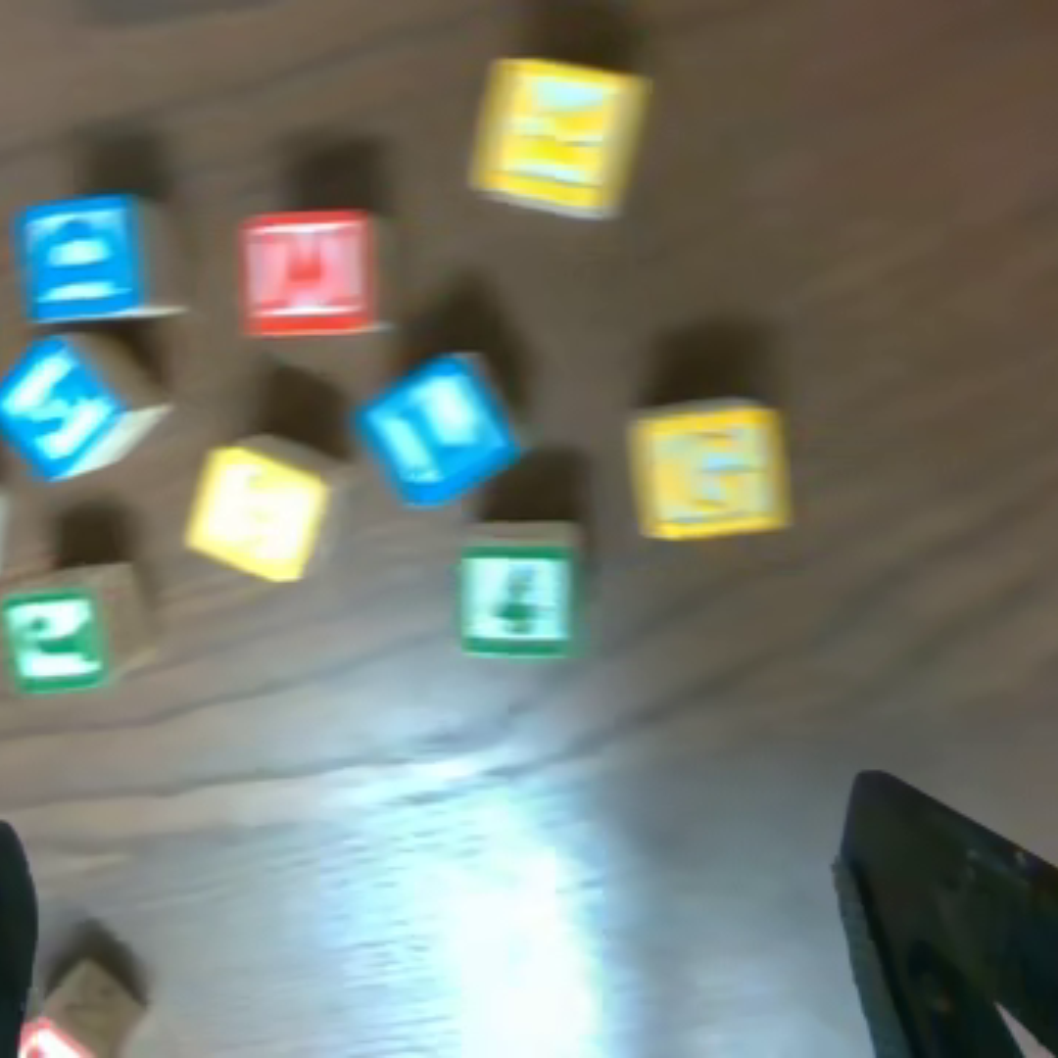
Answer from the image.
<question>Find the true width of the yellow-faced cube @ [703, 445]. I need it in centimetres. Just the number.</question>
<answer>3.5</answer>
